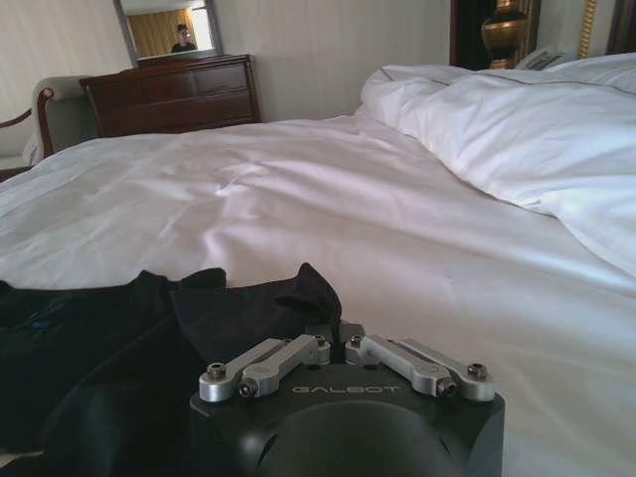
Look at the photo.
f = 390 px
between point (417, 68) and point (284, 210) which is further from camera point (417, 68)
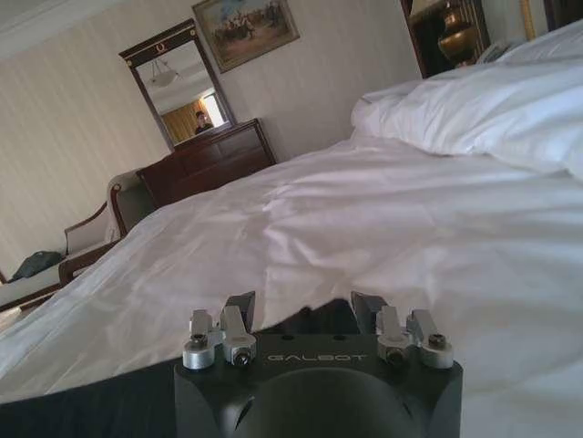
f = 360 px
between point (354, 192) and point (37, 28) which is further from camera point (37, 28)
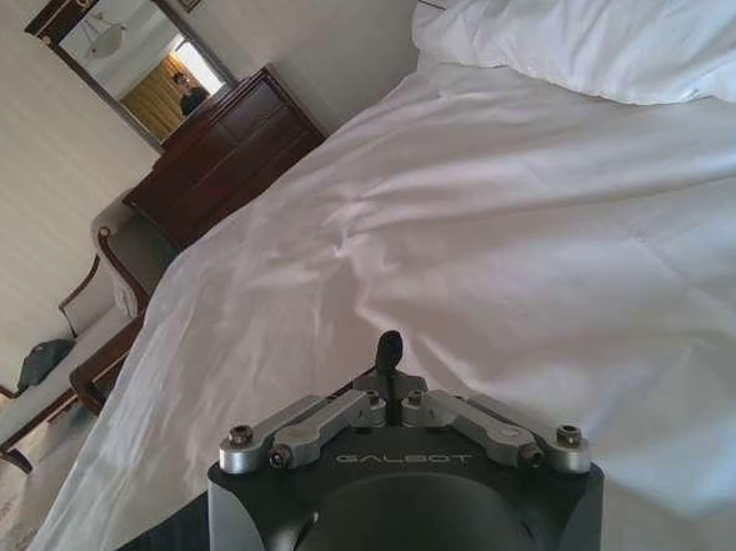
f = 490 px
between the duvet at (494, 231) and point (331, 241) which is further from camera point (331, 241)
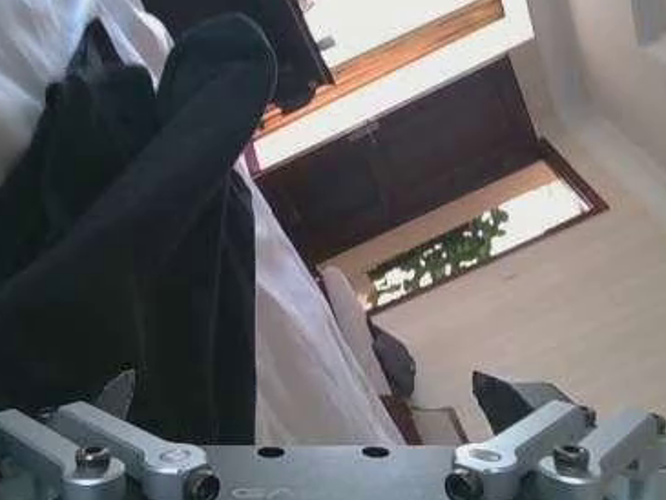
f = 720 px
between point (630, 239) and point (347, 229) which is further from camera point (347, 229)
